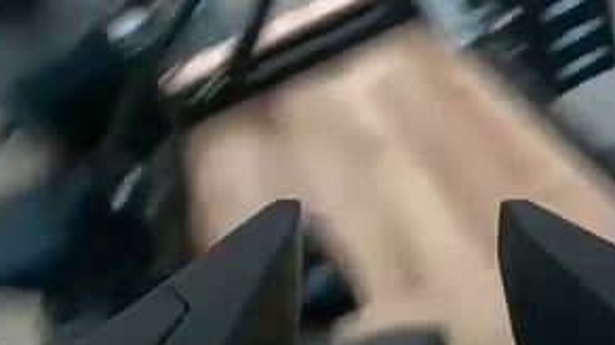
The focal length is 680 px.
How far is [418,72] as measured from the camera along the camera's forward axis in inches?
26.99

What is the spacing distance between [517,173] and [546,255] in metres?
0.45

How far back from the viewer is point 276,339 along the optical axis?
0.09 m

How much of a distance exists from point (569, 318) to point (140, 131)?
0.28 m

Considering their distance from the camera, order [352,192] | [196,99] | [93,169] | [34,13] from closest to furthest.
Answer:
[93,169] < [34,13] < [352,192] < [196,99]

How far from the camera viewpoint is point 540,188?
49.4 centimetres

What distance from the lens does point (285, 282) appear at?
0.09 metres

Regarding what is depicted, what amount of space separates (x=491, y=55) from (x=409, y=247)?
250 millimetres

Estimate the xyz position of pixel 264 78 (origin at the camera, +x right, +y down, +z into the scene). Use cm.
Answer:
(-4.8, -10.7, 77.1)

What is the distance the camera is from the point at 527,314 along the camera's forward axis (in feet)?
0.30

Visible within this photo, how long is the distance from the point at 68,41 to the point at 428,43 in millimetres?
505

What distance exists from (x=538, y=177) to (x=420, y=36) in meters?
0.29

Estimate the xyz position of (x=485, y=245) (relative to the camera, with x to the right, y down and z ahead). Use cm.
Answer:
(12.4, 5.0, 47.2)

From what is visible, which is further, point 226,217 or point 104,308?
point 226,217

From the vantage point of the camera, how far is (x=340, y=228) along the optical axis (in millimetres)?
551

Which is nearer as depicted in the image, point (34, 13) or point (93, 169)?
point (93, 169)

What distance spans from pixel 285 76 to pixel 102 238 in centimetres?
53.6

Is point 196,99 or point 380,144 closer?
point 380,144

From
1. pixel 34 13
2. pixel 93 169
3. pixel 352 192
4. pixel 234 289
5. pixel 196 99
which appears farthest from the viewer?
pixel 196 99

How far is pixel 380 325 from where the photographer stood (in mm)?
460

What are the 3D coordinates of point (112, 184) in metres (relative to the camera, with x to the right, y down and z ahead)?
(-0.073, 0.004, 0.264)

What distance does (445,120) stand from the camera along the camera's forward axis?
603 mm

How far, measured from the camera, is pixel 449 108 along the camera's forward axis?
614 mm
